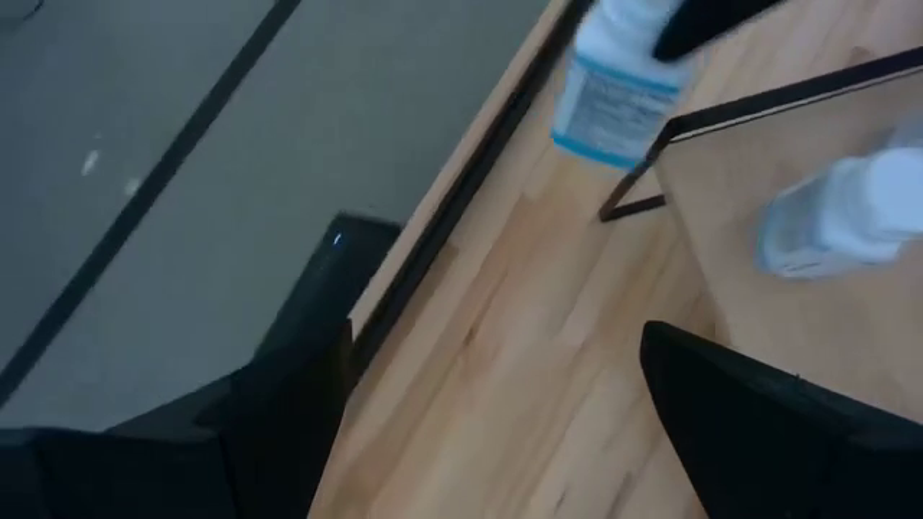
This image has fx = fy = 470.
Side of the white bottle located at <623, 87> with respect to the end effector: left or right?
right

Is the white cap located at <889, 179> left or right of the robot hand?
right

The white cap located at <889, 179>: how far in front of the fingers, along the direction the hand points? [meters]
0.104 meters

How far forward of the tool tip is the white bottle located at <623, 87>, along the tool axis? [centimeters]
10.4 centimeters

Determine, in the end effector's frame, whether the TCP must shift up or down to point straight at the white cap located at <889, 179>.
up

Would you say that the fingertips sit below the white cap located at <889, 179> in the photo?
yes

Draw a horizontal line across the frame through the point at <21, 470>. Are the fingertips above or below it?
above

